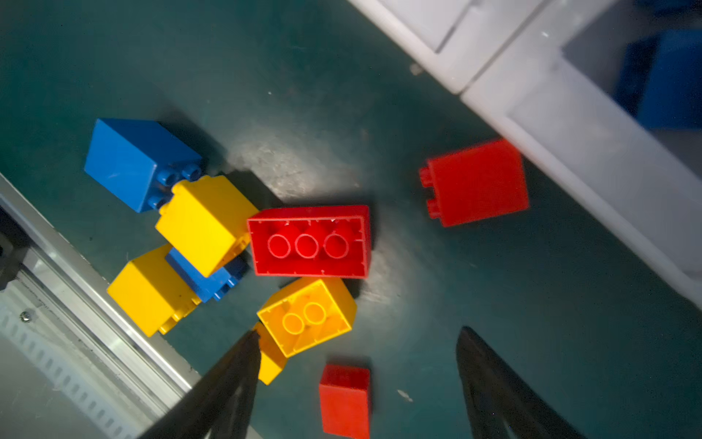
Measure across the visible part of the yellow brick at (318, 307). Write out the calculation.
Real size ≈ 5.3 cm
Edge pixels: (268, 330), (350, 293)
Size in the image = √((350 − 268)² + (330 − 293)²) = 90 px
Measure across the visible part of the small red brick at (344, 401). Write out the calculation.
Real size ≈ 3.4 cm
Edge pixels: (320, 401), (371, 401)
Size in the image = 371 − 320 = 51 px
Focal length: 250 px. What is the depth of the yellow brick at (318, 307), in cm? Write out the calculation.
Distance from the camera = focal length × real size / size in the image = 250 × 5.3 / 90 = 14.7 cm
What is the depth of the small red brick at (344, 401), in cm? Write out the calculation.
Distance from the camera = focal length × real size / size in the image = 250 × 3.4 / 51 = 16.7 cm
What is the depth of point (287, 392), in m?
0.19
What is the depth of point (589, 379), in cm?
14.2
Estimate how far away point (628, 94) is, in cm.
10.1
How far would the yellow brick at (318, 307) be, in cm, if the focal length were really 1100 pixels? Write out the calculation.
Distance from the camera = focal length × real size / size in the image = 1100 × 5.3 / 90 = 64.8 cm
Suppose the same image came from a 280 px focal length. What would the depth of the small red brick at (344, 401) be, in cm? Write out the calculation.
Distance from the camera = focal length × real size / size in the image = 280 × 3.4 / 51 = 18.7 cm
